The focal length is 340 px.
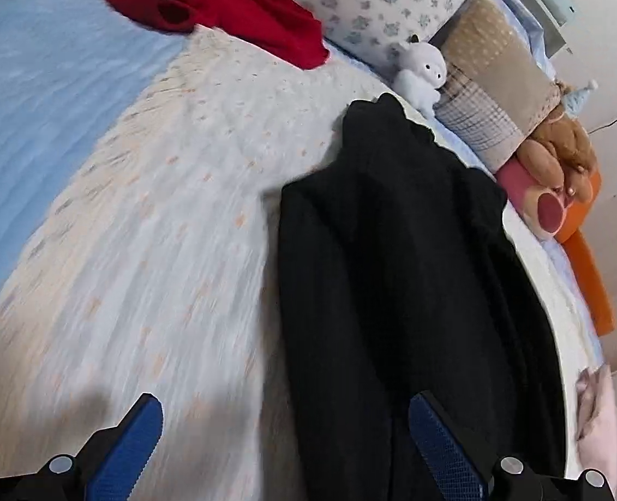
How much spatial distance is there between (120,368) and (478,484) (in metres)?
0.15

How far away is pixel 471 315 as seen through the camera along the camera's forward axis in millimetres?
290

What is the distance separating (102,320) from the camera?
14.0cm

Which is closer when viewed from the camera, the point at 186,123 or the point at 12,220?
the point at 12,220

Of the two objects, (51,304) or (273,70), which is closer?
(51,304)

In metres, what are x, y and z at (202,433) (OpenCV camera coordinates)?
(-0.051, 0.087, 0.140)

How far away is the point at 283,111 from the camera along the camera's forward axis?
12.72 inches

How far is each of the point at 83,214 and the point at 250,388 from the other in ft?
0.45

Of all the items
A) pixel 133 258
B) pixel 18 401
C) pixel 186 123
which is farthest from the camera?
pixel 186 123

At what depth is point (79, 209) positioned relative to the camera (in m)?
0.16

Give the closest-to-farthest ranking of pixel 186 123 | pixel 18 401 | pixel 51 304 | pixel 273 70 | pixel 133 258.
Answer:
1. pixel 18 401
2. pixel 51 304
3. pixel 133 258
4. pixel 186 123
5. pixel 273 70

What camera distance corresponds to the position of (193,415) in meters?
0.14

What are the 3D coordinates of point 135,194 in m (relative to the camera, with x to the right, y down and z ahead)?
(-0.104, -0.037, 0.185)

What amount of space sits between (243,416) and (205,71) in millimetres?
305

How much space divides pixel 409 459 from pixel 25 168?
12.02 inches

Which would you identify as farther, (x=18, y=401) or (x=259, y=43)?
(x=259, y=43)

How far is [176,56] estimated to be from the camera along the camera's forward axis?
0.922ft

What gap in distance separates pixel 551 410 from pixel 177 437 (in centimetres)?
32.5

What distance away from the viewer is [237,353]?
0.17 metres

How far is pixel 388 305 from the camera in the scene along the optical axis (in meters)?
0.23

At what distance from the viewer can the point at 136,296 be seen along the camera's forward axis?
157mm

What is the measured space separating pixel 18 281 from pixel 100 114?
140mm

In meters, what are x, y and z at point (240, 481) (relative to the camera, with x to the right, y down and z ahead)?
(-0.032, 0.113, 0.135)
